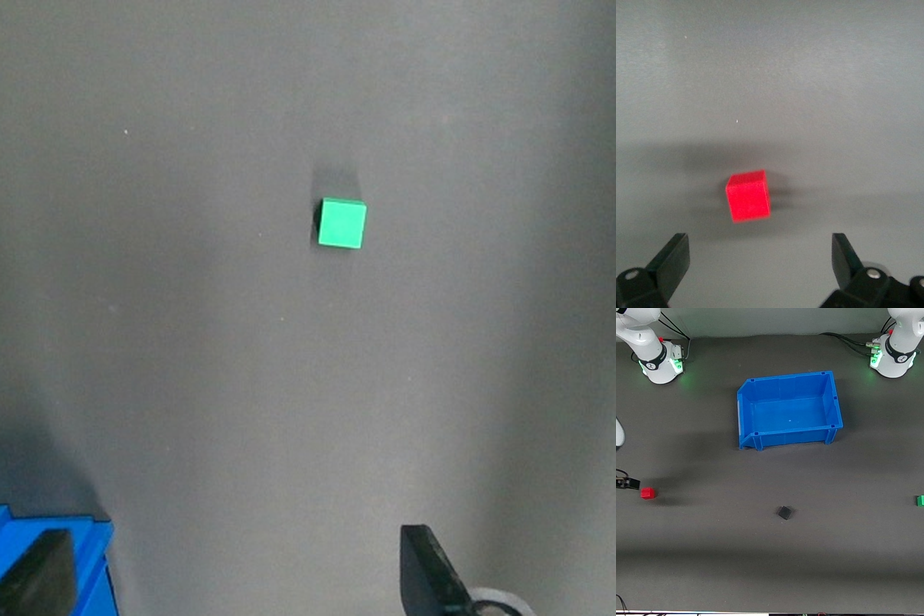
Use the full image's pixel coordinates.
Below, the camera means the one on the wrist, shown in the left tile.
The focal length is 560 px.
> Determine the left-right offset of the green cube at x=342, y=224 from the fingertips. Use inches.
right 2.6 in
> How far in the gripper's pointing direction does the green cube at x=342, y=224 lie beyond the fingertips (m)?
0.309 m
